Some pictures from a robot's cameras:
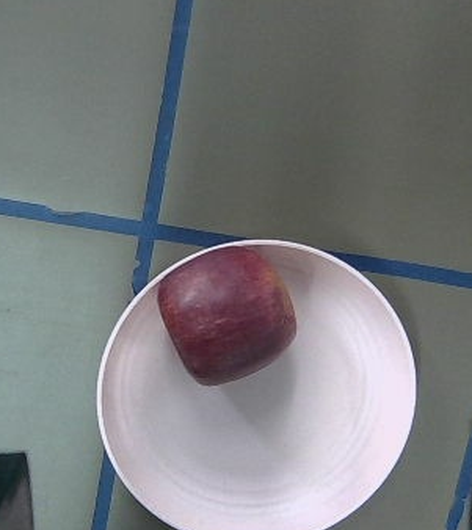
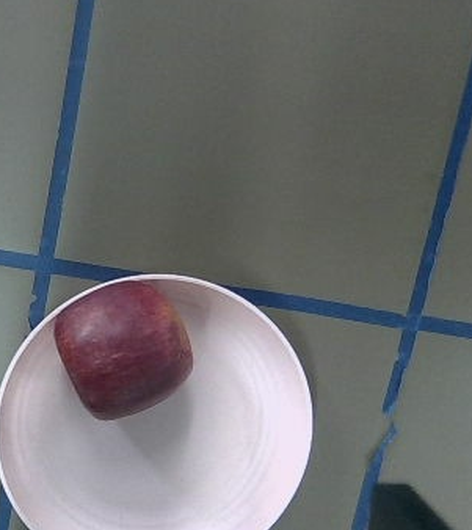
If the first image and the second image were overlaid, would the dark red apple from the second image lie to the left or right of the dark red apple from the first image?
left

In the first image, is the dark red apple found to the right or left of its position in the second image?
right

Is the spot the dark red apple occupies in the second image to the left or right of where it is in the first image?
left

